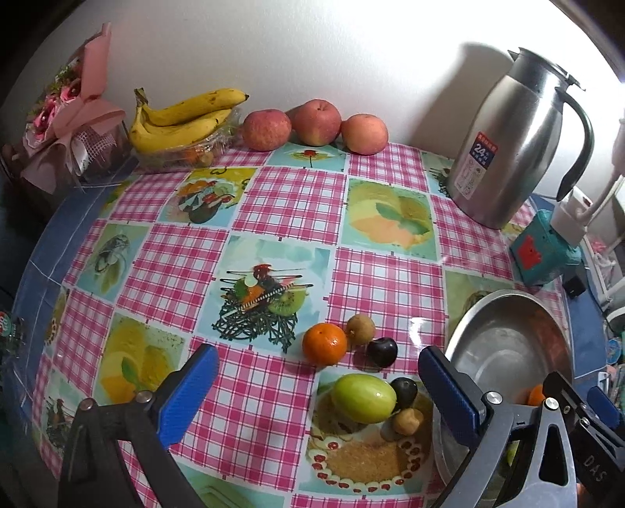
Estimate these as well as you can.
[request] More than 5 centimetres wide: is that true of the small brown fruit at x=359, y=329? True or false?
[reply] False.
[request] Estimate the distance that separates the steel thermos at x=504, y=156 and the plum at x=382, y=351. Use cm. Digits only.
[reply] 27.4
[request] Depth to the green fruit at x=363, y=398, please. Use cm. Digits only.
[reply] 15.8
